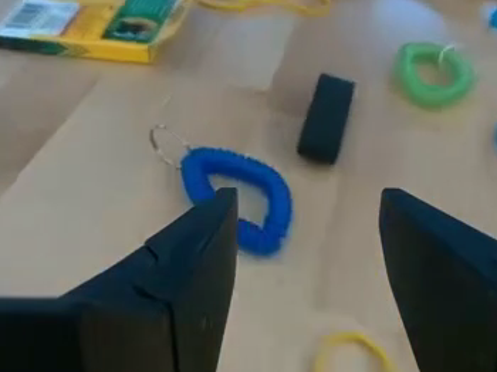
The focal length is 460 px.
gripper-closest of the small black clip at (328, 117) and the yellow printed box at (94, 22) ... The small black clip
